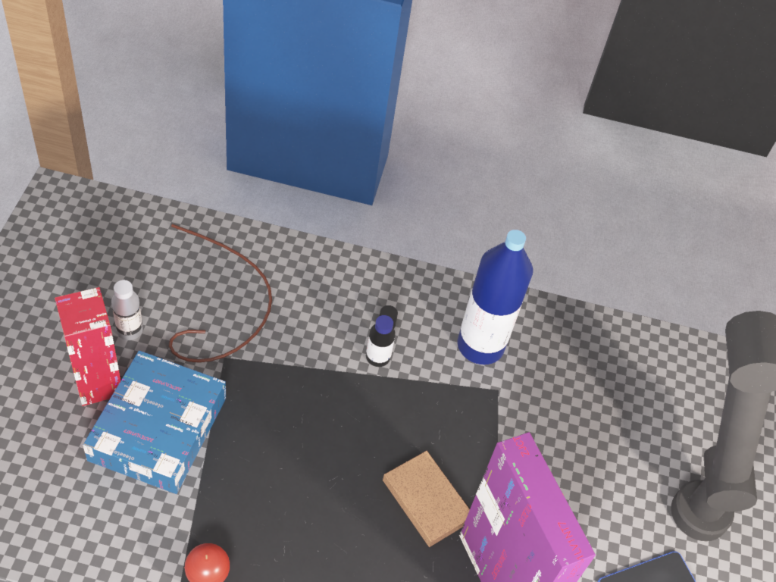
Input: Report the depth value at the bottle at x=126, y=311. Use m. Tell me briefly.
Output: Estimated at 1.77 metres.
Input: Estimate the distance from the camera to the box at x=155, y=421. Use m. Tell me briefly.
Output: That's 1.69 metres.
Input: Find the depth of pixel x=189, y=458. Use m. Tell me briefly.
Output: Around 1.68 metres.
